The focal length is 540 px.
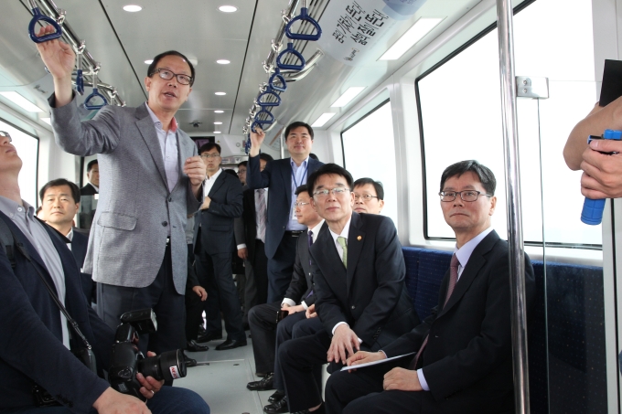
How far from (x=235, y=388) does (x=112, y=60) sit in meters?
3.83

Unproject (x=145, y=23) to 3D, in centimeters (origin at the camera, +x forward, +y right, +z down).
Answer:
(483, -147, -164)

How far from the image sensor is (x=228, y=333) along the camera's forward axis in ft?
18.6

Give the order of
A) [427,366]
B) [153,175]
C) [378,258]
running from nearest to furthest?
1. [427,366]
2. [153,175]
3. [378,258]

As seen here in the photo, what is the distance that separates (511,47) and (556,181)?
0.45 metres

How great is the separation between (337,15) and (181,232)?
1.88 meters

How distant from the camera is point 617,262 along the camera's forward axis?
1.56m

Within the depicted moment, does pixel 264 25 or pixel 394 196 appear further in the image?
pixel 394 196

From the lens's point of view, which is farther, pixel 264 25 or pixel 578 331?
pixel 264 25

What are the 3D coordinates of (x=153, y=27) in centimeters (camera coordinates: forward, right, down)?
(495, -144, -164)

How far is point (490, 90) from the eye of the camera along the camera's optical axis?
3.80 metres

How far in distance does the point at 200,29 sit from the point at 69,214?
212 cm

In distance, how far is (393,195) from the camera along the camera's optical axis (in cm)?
590

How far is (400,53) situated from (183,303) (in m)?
2.84

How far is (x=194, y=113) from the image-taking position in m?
8.53

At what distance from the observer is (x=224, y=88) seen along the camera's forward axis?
280 inches

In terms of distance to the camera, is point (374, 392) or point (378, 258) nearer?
point (374, 392)

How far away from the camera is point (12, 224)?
1797 mm

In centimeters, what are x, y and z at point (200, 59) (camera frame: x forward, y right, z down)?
(592, -121, -161)

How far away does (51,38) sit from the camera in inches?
82.7

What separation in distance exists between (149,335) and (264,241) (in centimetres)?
269

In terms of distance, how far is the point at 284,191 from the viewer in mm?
4977

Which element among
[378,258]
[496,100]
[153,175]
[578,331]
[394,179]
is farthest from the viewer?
[394,179]
